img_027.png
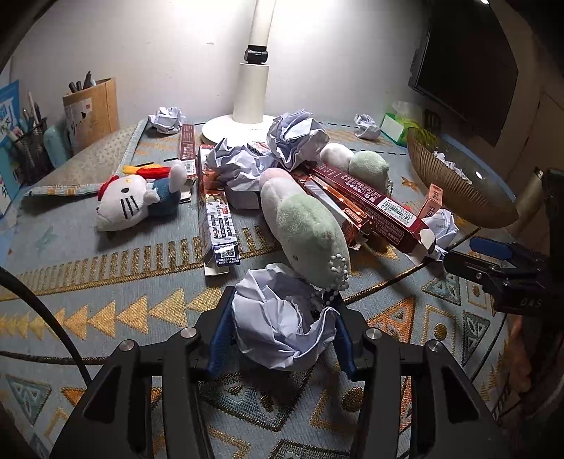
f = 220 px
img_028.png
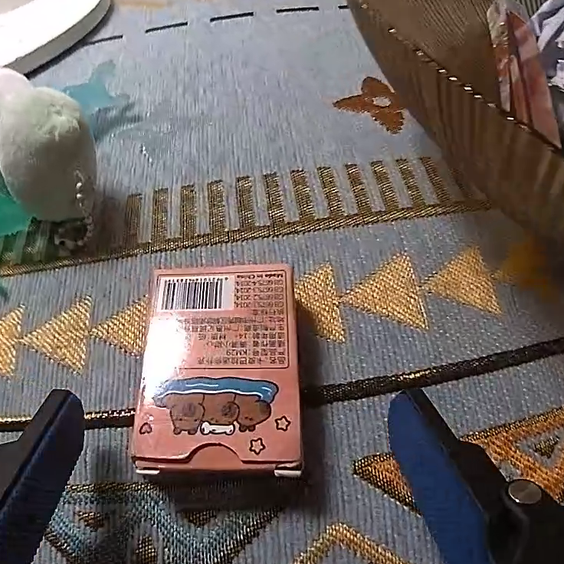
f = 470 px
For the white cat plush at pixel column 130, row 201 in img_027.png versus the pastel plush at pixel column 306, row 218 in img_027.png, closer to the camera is the pastel plush.
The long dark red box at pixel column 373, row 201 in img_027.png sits 156 mm from the camera.
